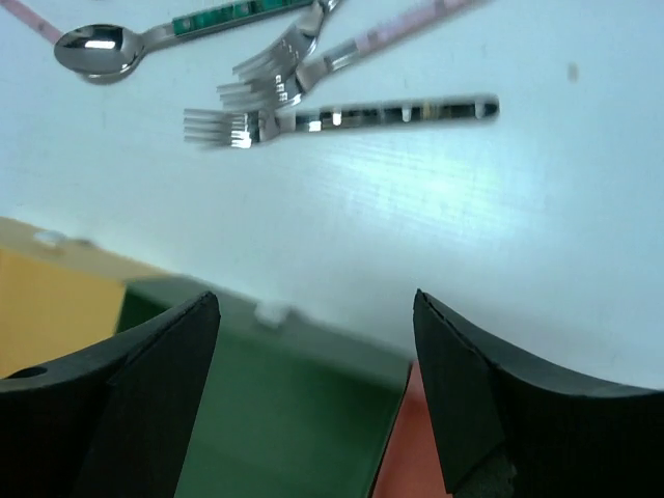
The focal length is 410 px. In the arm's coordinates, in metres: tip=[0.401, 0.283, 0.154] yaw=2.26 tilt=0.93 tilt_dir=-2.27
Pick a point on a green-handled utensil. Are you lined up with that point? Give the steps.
Green-handled utensil: at (98, 51)
Where the gripper would land, going straight down: (372, 284)
Error right in the picture ≈ -0.206 m
Error up in the picture ≈ 0.175 m
Picture right, in the arm's axes = (cos(yaw), sin(yaw)) = (cos(2.26), sin(2.26)) = (-0.636, 0.772)
Picture up, in the arm's axes = (-sin(yaw), cos(yaw)) = (-0.772, -0.636)
Move = error right * picture right + error up * picture up = -0.206 * (-0.636, 0.772) + 0.175 * (-0.772, -0.636) = (-0.004, -0.270) m
Goal = tip + move = (0.401, 0.283) + (-0.004, -0.270) = (0.397, 0.013) m
Distance to move = sqrt((-0.004)^2 + (-0.270)^2) = 0.270 m
Lined up (within 0.02 m)? 0.270 >= 0.02, so no
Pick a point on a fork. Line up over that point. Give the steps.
Fork: at (215, 129)
Where the gripper would land, going straight down: (372, 284)
Error right in the picture ≈ -0.118 m
Error up in the picture ≈ 0.115 m
Picture right, in the arm's axes = (cos(yaw), sin(yaw)) = (cos(2.26), sin(2.26)) = (-0.636, 0.772)
Picture up, in the arm's axes = (-sin(yaw), cos(yaw)) = (-0.772, -0.636)
Move = error right * picture right + error up * picture up = -0.118 * (-0.636, 0.772) + 0.115 * (-0.772, -0.636) = (-0.014, -0.164) m
Goal = tip + move = (0.401, 0.283) + (-0.014, -0.164) = (0.387, 0.119) m
Distance to move = sqrt((-0.014)^2 + (-0.164)^2) = 0.165 m
Lined up before the move (within 0.02 m)? 0.165 >= 0.02, so no
